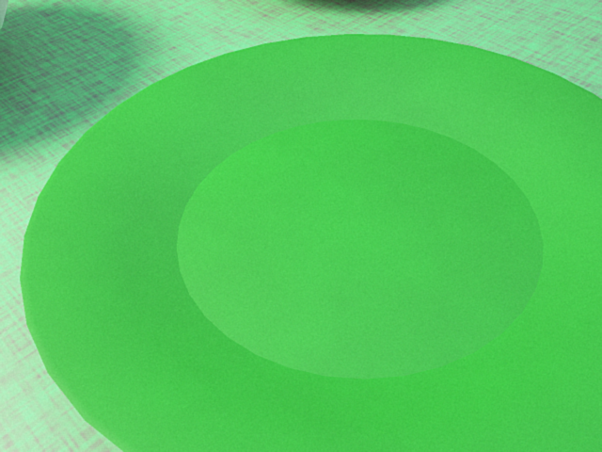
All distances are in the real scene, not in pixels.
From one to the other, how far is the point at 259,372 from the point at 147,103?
0.16m

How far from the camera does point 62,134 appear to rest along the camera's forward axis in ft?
1.09

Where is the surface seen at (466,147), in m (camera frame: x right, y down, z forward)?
(0.079, -0.038, 0.302)

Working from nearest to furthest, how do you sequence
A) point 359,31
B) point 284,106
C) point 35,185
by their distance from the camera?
point 35,185
point 284,106
point 359,31

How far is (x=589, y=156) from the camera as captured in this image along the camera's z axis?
27.7cm

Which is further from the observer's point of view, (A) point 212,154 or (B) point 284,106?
(B) point 284,106

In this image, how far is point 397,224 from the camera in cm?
26.7

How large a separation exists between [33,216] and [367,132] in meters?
0.16

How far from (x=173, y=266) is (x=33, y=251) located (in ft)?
0.17

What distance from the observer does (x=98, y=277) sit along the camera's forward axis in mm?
239

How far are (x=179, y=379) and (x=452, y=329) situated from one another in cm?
9.8

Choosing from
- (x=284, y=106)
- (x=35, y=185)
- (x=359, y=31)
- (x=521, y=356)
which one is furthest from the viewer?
(x=359, y=31)

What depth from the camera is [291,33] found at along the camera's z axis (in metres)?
0.40

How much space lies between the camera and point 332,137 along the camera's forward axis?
313 mm

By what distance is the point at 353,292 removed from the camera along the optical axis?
241 millimetres

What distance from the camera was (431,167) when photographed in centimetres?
29.3

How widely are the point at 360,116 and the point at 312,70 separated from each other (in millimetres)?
40

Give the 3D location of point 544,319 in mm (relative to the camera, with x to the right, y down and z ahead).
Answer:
(87, 34, 225)

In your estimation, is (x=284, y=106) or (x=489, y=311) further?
(x=284, y=106)

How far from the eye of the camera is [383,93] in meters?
0.33

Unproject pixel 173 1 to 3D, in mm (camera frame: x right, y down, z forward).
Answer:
(-90, -158, 442)

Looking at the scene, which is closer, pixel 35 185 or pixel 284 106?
pixel 35 185

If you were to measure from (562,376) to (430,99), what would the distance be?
167 millimetres
